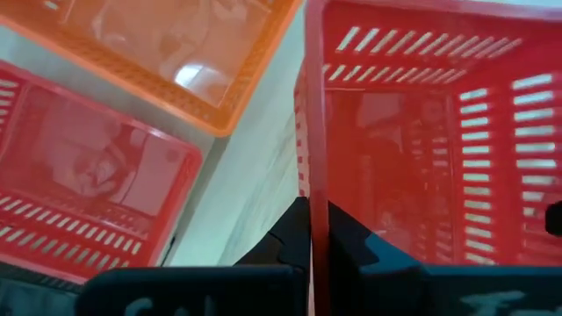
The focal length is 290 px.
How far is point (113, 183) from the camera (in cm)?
23.0
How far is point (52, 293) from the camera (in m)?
0.278
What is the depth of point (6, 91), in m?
0.193
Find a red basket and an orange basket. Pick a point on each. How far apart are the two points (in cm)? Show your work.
Red basket: pixel (98, 174), depth ≈ 22.7 cm
Orange basket: pixel (184, 53), depth ≈ 22.2 cm
Offset in the image plane ≈ 11.9 cm
Depth offset = 22.7 - 22.2 = 0.5 cm
Total distance = √(offset in the image plane² + depth offset²) = √(11.9² + 0.5²) = 11.9 cm
